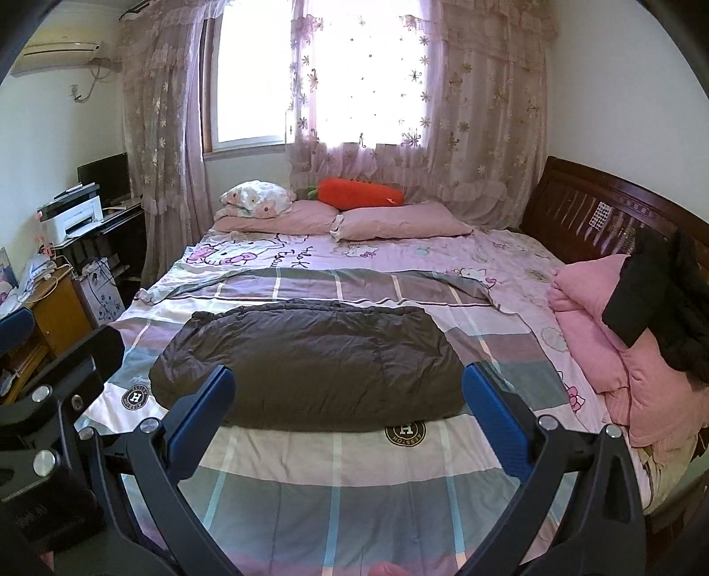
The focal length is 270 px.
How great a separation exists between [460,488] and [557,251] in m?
1.448

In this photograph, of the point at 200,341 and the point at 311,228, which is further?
the point at 311,228

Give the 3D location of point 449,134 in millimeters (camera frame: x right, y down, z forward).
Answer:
(594, -937, 1372)

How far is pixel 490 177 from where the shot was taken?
1471 millimetres

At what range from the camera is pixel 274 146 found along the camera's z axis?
1485 mm

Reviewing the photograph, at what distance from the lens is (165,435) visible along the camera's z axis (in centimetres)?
6.5

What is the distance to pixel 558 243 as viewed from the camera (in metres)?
1.232

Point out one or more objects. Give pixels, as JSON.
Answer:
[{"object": "black garment", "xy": [656, 319]}]

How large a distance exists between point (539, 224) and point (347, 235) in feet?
4.120

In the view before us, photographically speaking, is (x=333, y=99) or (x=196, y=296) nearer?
(x=196, y=296)

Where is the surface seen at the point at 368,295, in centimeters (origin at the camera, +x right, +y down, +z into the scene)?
(5.7, 1.5, 87.0)

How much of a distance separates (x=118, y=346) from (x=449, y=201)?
173.8 cm

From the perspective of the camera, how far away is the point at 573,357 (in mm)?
597

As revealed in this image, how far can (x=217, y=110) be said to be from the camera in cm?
139.4

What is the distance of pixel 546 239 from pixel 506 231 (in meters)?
0.273

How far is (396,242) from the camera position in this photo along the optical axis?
126.6cm

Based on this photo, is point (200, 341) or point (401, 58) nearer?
point (200, 341)

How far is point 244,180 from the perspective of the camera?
1.582 meters
